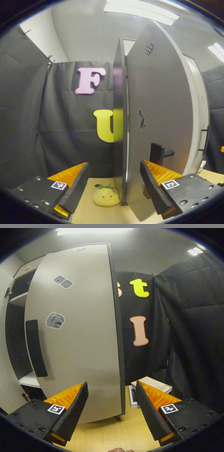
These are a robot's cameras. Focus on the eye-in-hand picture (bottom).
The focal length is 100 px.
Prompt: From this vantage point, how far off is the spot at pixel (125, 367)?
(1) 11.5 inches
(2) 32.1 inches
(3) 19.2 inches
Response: 2

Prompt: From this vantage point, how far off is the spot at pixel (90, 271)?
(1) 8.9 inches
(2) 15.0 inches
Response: 1

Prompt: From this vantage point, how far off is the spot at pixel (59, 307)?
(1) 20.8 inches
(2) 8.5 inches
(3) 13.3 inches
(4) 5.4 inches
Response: 2

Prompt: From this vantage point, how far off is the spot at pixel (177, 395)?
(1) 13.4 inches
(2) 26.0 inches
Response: 2

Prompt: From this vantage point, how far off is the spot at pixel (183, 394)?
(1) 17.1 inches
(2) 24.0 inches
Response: 2

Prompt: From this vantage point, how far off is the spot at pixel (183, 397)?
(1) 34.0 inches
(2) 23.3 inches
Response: 2

